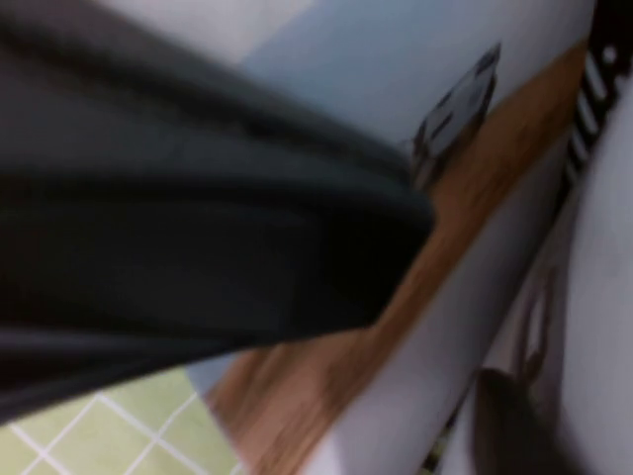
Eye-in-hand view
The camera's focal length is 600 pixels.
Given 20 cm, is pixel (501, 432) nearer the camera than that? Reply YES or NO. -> YES
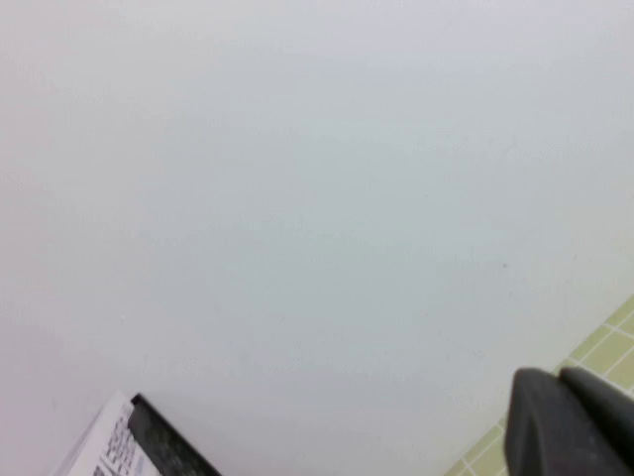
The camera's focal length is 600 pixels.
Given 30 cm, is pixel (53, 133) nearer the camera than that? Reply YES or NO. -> NO
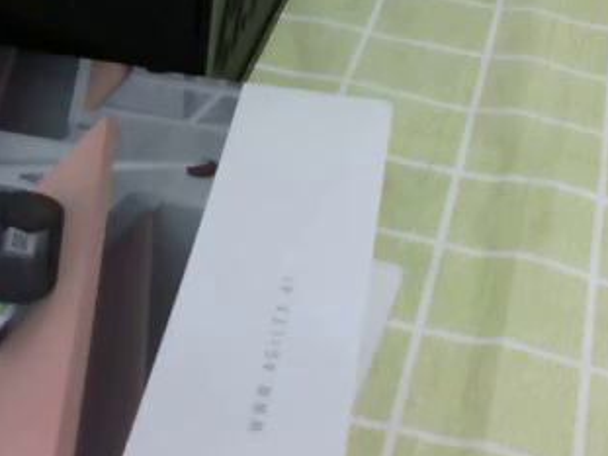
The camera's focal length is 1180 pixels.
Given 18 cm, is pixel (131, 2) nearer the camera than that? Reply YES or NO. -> NO
